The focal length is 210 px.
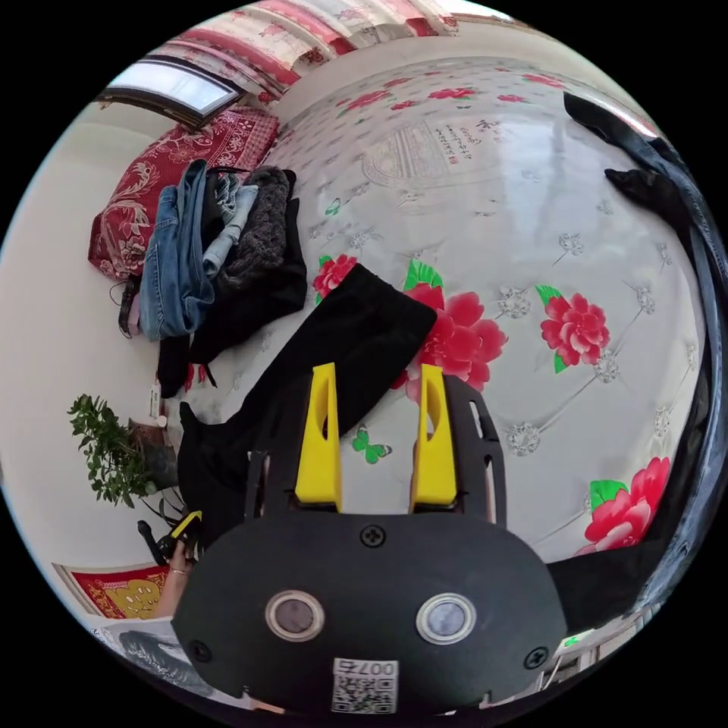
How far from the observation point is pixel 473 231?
0.25 meters

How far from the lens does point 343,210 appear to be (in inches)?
15.06

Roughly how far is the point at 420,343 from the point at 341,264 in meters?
0.22

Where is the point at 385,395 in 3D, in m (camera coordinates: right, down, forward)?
(0.029, 0.033, 0.289)

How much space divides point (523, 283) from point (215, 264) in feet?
1.60

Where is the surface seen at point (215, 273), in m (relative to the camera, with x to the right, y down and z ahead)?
(-0.281, -0.184, 0.317)

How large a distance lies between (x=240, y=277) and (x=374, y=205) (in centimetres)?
29.8

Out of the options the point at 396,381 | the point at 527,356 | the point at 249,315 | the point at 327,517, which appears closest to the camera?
the point at 327,517

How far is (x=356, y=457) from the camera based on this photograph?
29.8 cm

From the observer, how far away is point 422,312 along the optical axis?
0.27m

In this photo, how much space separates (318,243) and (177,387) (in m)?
0.88

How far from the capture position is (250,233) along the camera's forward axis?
1.087 feet

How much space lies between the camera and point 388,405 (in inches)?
11.19

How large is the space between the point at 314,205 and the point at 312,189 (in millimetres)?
94

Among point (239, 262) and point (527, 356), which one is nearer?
point (527, 356)

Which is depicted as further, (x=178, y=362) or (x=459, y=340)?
(x=178, y=362)

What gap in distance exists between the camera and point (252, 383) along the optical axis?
440mm

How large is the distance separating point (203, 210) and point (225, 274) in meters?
0.15

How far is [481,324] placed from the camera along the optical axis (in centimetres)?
23.7

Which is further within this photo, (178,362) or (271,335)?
(178,362)

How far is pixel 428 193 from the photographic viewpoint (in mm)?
289

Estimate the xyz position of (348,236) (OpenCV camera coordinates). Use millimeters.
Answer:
(-31, -262, 363)

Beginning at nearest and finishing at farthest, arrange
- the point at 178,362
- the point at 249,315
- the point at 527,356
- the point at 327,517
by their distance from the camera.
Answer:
the point at 327,517
the point at 527,356
the point at 249,315
the point at 178,362
